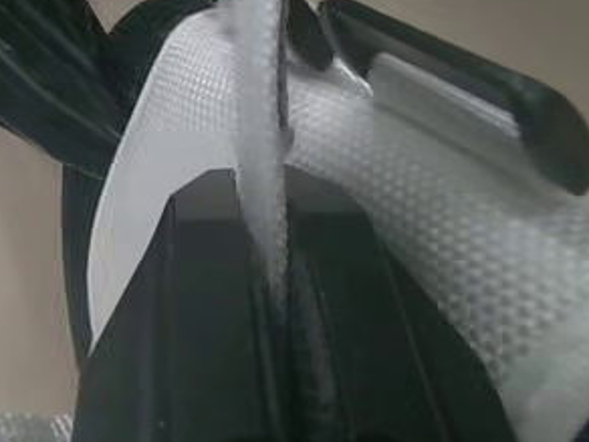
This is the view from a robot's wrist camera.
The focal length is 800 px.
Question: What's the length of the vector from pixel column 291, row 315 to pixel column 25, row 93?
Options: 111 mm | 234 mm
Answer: 111 mm

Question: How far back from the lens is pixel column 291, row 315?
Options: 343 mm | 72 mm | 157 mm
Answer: 72 mm

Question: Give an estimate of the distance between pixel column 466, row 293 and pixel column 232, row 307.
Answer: 25 mm

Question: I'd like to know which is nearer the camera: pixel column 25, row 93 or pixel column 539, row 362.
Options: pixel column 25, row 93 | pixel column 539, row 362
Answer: pixel column 539, row 362

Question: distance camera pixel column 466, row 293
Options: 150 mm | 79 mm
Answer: 79 mm

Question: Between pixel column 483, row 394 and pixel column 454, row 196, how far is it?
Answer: 25 mm

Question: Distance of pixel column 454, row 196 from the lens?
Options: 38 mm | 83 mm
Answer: 83 mm

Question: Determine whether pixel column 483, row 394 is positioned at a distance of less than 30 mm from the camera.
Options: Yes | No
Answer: No

